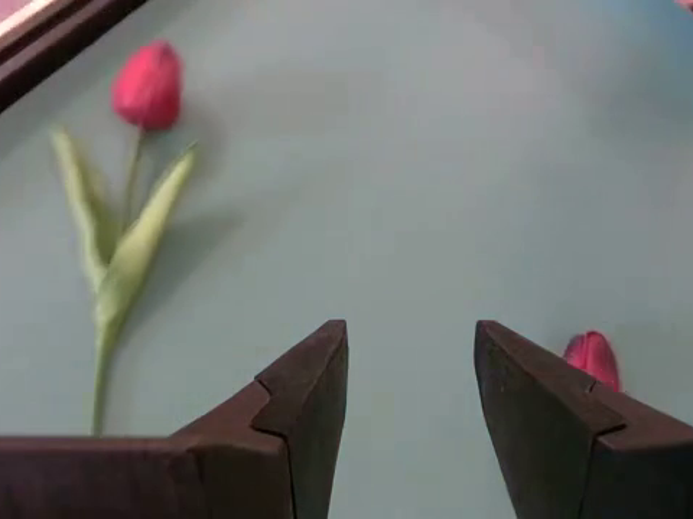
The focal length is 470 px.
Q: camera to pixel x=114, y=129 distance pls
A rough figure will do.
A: about 261 mm
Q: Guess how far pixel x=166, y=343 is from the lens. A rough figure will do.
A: about 230 mm
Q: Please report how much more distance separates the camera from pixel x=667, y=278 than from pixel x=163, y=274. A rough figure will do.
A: about 70 mm
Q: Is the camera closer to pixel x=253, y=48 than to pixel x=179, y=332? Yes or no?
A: no
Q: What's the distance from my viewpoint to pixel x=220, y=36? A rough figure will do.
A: about 295 mm
